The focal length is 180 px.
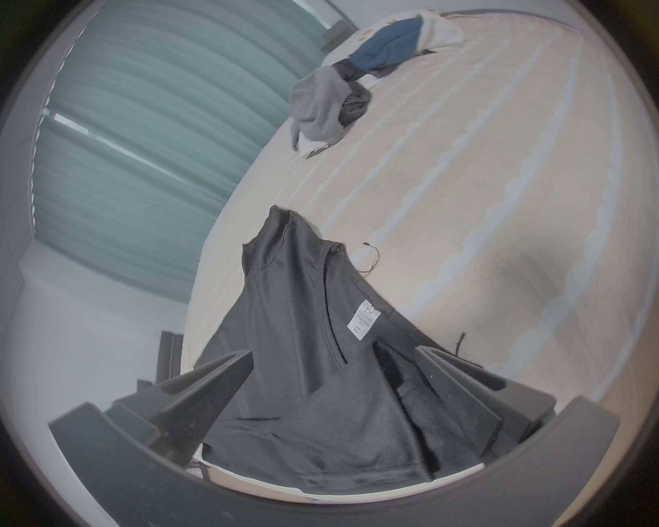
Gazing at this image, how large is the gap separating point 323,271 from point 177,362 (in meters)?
2.45

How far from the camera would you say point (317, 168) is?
320 millimetres

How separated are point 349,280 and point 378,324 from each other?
0.05 m

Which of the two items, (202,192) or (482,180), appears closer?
(482,180)

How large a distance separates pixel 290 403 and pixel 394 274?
0.18 meters

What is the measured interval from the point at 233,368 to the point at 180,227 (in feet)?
6.40

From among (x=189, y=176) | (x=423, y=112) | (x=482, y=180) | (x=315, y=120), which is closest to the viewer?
(x=482, y=180)

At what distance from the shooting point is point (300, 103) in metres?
0.30

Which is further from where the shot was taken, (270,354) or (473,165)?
(270,354)

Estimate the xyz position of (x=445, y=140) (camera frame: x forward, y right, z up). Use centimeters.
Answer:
(15.2, 13.1, 13.8)

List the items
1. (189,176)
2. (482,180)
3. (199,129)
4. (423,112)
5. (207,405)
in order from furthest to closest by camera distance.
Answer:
(189,176), (199,129), (423,112), (482,180), (207,405)

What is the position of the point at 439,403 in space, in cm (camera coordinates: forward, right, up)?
(8.5, 7.2, -9.1)

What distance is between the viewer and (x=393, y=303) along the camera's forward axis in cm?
14.3

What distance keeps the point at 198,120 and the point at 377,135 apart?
1499mm

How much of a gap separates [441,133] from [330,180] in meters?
0.17

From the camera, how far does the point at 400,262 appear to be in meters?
0.15

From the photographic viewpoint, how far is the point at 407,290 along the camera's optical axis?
0.14 m

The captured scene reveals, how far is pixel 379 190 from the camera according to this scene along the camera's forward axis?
0.642ft

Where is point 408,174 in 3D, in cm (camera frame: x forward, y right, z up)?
(17.5, 8.8, 9.9)

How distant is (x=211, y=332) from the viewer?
0.44 metres

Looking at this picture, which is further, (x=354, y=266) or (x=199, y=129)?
(x=199, y=129)

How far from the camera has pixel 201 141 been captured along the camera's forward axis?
39.60 inches

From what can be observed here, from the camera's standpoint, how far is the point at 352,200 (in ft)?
0.72
